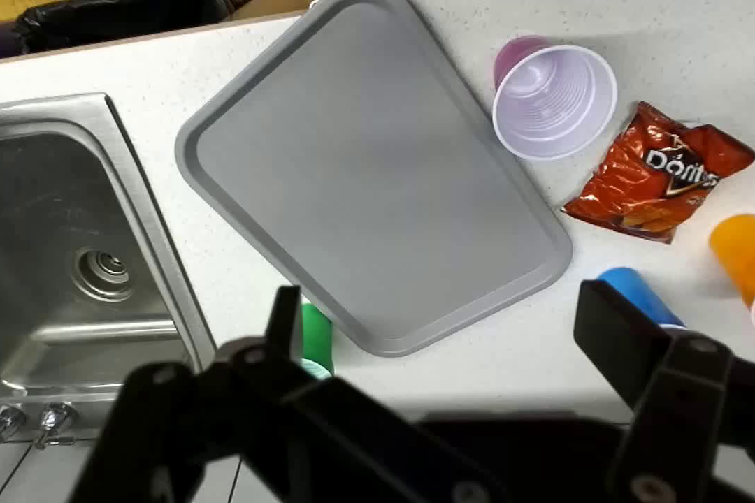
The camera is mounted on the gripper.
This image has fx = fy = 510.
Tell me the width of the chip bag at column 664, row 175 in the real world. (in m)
About 0.104m.
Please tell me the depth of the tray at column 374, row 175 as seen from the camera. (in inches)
About 22.4in.
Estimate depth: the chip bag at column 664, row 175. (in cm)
About 49.6cm.
